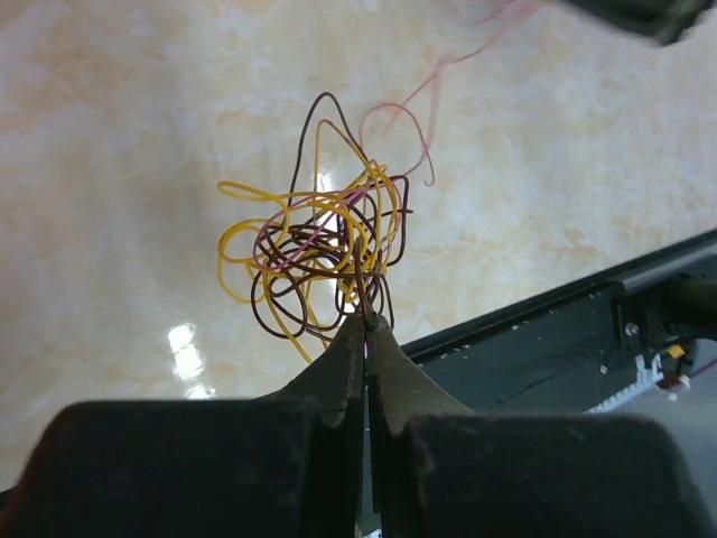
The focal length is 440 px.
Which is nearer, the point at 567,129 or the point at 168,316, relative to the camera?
the point at 168,316

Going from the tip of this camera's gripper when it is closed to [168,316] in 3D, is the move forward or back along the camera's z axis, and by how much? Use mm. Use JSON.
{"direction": "forward", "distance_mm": 111}

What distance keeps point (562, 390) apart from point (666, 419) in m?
0.19

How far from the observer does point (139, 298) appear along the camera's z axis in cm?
25.2

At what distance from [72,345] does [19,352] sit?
0.02 meters

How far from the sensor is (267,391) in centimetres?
29.2

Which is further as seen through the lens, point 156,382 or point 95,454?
point 156,382

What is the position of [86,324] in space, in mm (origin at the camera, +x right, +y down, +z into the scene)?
(-154, 30, 241)

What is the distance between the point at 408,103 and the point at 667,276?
0.35 meters

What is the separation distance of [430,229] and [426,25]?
0.488 feet

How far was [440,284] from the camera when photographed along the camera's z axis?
13.62 inches

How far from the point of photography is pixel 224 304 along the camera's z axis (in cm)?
27.4

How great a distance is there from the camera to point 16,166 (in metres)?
0.22

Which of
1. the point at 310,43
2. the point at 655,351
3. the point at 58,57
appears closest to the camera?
the point at 58,57

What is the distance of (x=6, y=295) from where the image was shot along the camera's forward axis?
224mm

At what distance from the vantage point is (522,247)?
380mm

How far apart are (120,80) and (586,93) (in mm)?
377

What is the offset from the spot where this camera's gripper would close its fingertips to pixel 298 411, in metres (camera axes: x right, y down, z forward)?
(-0.006, -0.008, -0.114)

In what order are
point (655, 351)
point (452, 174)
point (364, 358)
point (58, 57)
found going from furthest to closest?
1. point (655, 351)
2. point (452, 174)
3. point (58, 57)
4. point (364, 358)

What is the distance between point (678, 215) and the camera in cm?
47.8

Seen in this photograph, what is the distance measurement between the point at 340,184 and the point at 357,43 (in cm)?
9.6

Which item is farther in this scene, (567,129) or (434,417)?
(567,129)

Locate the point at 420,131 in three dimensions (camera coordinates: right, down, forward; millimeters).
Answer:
(42, -102, 324)

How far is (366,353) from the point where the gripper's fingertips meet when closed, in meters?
0.04

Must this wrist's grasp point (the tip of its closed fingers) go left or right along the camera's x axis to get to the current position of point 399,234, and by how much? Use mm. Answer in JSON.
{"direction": "right", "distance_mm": 25}

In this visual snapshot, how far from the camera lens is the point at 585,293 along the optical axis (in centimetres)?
42.3

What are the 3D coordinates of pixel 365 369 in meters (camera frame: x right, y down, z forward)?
(0.000, 0.022, 0.097)
